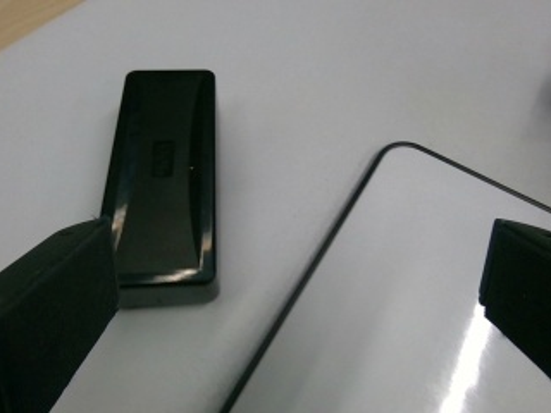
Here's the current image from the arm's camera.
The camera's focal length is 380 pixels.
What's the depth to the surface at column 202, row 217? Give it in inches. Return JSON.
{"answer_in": 6.5}
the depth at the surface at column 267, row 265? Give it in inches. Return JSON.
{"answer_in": 7.2}
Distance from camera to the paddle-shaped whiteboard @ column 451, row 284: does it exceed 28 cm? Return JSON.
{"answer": false}
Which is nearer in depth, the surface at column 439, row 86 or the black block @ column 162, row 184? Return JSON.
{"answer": "black block @ column 162, row 184"}
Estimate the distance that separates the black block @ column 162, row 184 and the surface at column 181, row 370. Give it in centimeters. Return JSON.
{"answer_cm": 8.2}
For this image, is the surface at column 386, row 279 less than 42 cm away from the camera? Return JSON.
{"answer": true}
